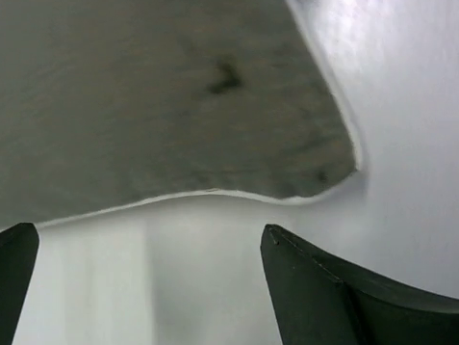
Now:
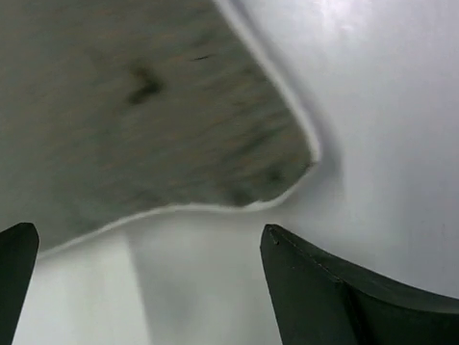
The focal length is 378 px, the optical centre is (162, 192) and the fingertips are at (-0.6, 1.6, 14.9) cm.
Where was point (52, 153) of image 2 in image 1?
[120, 125]
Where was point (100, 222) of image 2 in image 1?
[144, 194]
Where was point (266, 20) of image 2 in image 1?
[325, 42]
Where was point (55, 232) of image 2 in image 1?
[98, 198]
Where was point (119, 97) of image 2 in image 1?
[200, 85]
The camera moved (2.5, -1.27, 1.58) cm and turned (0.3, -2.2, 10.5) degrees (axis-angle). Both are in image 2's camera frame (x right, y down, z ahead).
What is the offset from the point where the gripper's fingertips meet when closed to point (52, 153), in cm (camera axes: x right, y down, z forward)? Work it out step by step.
In image 1: (120, 125)
Lens distortion: small
Without the rotation = (120, 125) rotated by (-0.3, 2.2, -10.5) degrees = (123, 135)
Disparity in x = 123 − 52 = 71 px
Pixels from centre = 123 − 162 = -39 px
Depth = (focal length × move right − pixels from centre × move ahead) / disparity = (378 × 2.5 − (-39) × 1.58) / 71 = (945 − (-61.62)) / 71 = 1006.62 / 71 = 14.2 cm
Right of the camera = (x − centre x) × depth / focal length = (52 − 162) × 14.2 / 378 = -4.1 cm
Down from the camera = (y − centre y) × depth / focal length = (153 − 192) × 14.2 / 378 = -1.5 cm
From the fingertips = (right, down, depth) − fingertips = (-4.1, -1.5, 14.2) − (-0.6, 1.6, 14.9) = (-3.5, -3.1, -0.7) cm
Between the fingers? no
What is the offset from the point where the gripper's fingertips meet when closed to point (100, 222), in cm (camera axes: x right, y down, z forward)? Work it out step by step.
In image 1: (144, 194)
Lens distortion: small
Without the rotation = (144, 194) rotated by (-0.3, 2.2, -10.5) degrees = (159, 198)
Disparity in x = 159 − 100 = 59 px
Pixels from centre = 159 − 162 = -3 px
Depth = (focal length × move right − pixels from centre × move ahead) / disparity = (378 × 2.5 − (-3) × 1.58) / 59 = (945 − (-4.74)) / 59 = 949.74 / 59 = 16.1 cm
Right of the camera = (x − centre x) × depth / focal length = (100 − 162) × 16.1 / 378 = -2.6 cm
Down from the camera = (y − centre y) × depth / focal length = (222 − 192) × 16.1 / 378 = 1.3 cm
From the fingertips = (right, down, depth) − fingertips = (-2.6, 1.3, 16.1) − (-0.6, 1.6, 14.9) = (-2.0, -0.3, 1.2) cm
Between the fingers? maybe
